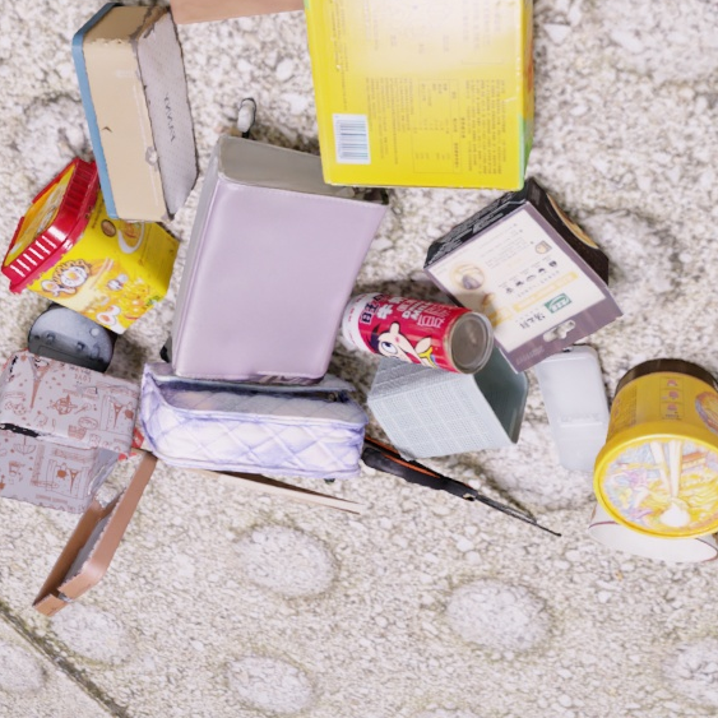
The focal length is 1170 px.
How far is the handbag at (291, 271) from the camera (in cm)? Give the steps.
Endpoints: (304, 152), (246, 380)
Actual size ≈ 19.9 cm
Size in the image = sqrt((304 - 246)^2 + (380 - 152)^2) = 235 px
Distance from the camera = focal length * actual size / size in the image = 1170 * 19.9 / 235 = 99.1 cm
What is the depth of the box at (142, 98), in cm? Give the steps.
Endpoints: (117, 3), (162, 221)
Actual size ≈ 18.1 cm
Size in the image = sqrt((162 - 117)^2 + (221 - 3)^2) = 223 px
Distance from the camera = focal length * actual size / size in the image = 1170 * 18.1 / 223 = 95.0 cm
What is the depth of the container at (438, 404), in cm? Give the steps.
Endpoints: (367, 406), (527, 392)
Actual size ≈ 14.2 cm
Size in the image = sqrt((527 - 367)^2 + (406 - 392)^2) = 161 px
Distance from the camera = focal length * actual size / size in the image = 1170 * 14.2 / 161 = 103.2 cm
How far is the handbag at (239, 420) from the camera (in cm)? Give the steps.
Endpoints: (137, 413), (365, 430)
Actual size ≈ 20.4 cm
Size in the image = sqrt((365 - 137)^2 + (430 - 413)^2) = 229 px
Distance from the camera = focal length * actual size / size in the image = 1170 * 20.4 / 229 = 104.2 cm
